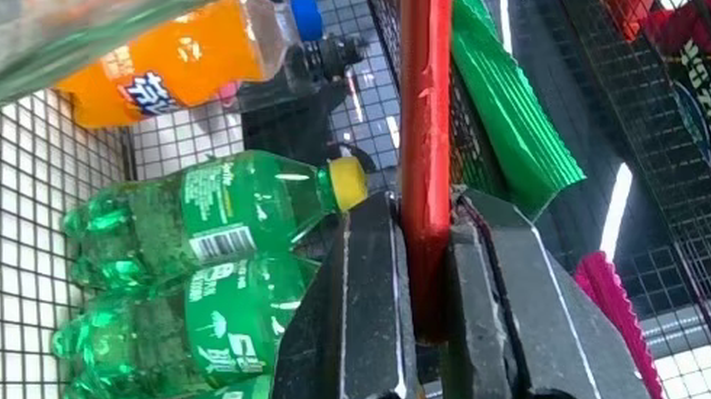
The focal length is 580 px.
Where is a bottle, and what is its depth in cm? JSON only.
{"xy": [237, 206], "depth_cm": 29.5}
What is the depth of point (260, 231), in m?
0.297
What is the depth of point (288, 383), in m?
0.062
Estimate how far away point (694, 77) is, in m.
0.297
